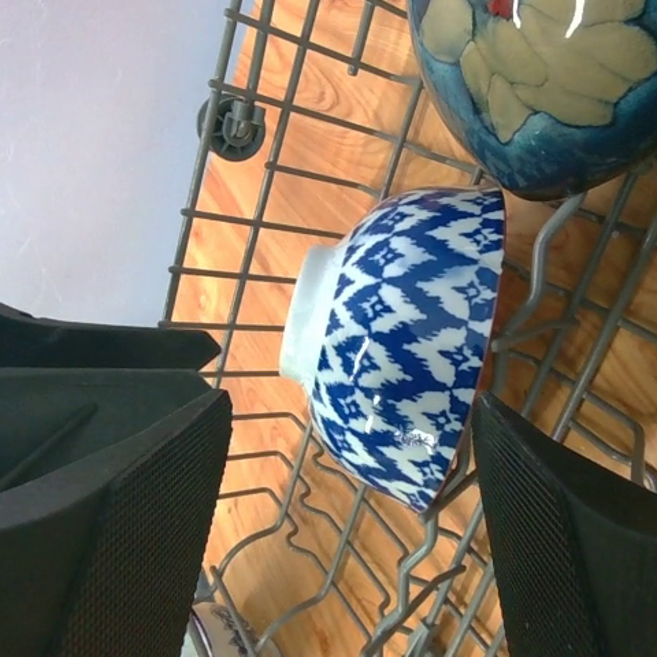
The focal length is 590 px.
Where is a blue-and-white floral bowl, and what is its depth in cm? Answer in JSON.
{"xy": [393, 304], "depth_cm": 16.1}
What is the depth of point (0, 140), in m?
0.465
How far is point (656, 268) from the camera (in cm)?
19.4
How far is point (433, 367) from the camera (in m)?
0.156
